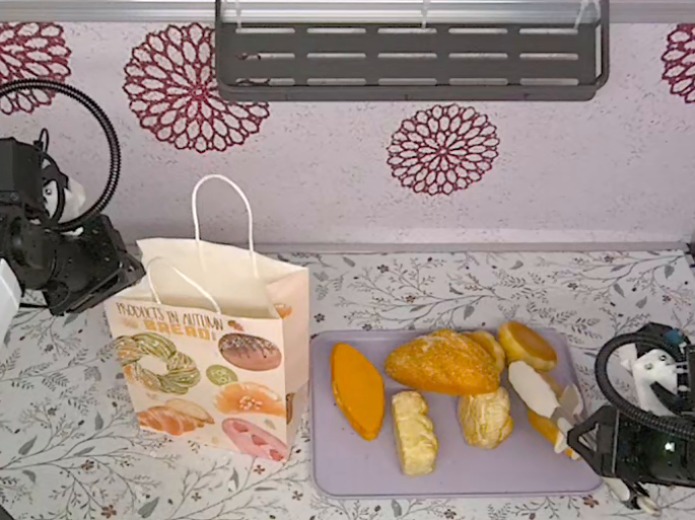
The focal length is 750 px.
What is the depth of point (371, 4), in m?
0.934
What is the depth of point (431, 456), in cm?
94.5
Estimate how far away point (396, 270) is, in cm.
121.4
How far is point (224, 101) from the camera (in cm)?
109.2
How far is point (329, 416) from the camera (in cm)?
103.1
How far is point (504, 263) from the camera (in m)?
1.227
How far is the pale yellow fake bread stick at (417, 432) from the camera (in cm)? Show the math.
True size ≈ 11.2 cm
Endpoints: (411, 389), (423, 476)
Apparent size = √((423 - 411)² + (476 - 389)²) = 88 px
Depth = focal length · true size / apparent size = 750 · 11.2 / 88 = 95.5 cm
